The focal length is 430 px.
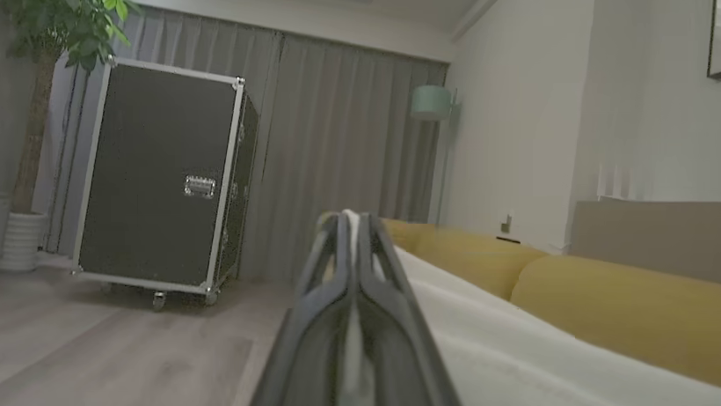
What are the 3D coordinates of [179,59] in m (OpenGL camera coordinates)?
(-1.445, 1.148, -3.352)

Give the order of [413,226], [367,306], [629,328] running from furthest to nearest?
[413,226] → [629,328] → [367,306]

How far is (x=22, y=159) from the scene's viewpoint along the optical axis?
2.580m

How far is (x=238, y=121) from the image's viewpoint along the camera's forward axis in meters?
2.357

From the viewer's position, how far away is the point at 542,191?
77.33 inches

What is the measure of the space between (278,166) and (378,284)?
3.485 metres

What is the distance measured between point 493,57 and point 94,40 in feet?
8.227

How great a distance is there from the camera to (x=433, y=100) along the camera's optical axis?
10.141 ft

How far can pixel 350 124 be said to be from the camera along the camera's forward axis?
357.6 cm

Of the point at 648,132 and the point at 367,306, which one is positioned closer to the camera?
the point at 367,306

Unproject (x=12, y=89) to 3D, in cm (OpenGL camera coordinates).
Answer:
(-220.4, 71.9, -258.5)

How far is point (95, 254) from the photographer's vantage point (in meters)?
2.215

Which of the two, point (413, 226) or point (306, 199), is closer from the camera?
point (413, 226)

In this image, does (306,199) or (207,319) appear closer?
(207,319)

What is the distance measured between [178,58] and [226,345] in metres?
2.427

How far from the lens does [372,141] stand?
360.4 cm

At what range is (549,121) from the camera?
6.530 ft

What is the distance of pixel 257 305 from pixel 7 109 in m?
1.994

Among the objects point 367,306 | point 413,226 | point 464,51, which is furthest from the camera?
point 464,51

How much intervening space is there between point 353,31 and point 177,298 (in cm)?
245.9

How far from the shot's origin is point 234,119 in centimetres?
230.9

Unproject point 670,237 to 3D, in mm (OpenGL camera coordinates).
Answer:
(912, -101, -1268)

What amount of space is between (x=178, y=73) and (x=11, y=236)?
4.655 feet
